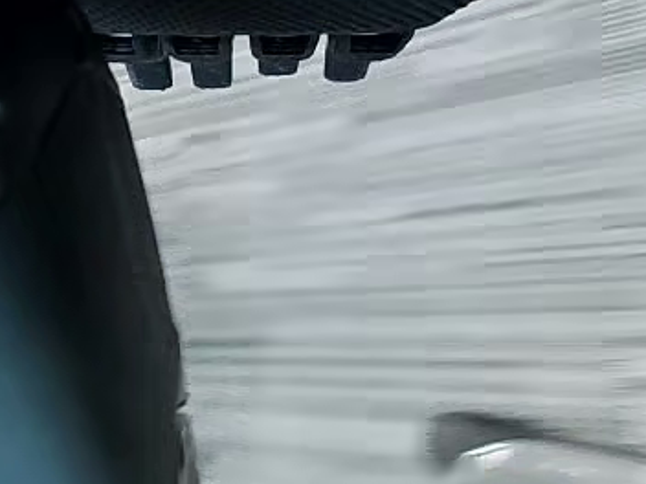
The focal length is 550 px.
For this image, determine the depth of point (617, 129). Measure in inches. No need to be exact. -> 21 inches.
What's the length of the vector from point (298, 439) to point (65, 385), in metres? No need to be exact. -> 0.57 metres.
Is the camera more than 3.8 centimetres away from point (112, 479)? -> Yes.
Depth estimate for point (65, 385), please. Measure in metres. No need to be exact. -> 0.06 metres.
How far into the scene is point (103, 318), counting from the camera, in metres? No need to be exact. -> 0.07 metres.
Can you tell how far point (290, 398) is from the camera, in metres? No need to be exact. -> 0.61 metres.
